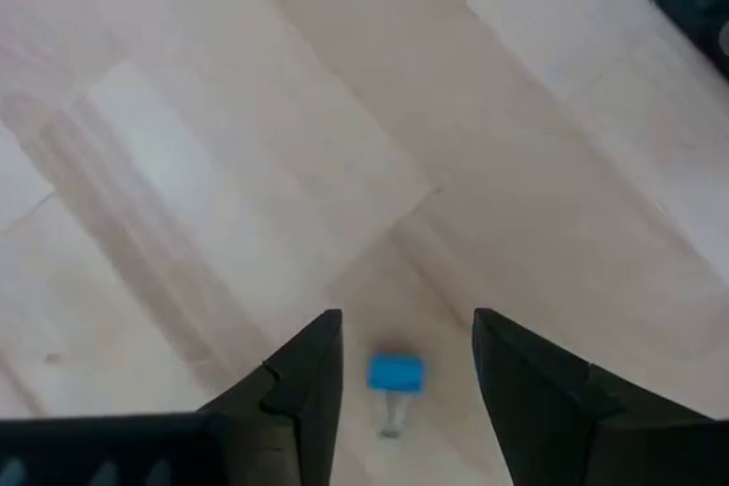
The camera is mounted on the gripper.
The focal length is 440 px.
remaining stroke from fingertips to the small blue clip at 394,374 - 6 millimetres
